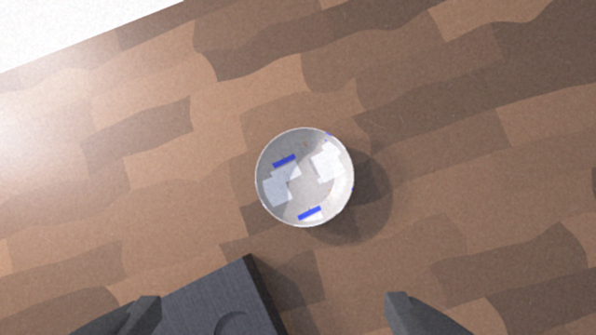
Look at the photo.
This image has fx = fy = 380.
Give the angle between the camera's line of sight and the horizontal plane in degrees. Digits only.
80

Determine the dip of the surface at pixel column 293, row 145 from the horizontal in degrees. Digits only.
30

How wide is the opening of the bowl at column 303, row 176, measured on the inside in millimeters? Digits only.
104

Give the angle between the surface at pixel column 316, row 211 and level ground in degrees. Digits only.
30

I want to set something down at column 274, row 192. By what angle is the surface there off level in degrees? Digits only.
29

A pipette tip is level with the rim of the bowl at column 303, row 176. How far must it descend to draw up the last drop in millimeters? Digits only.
22

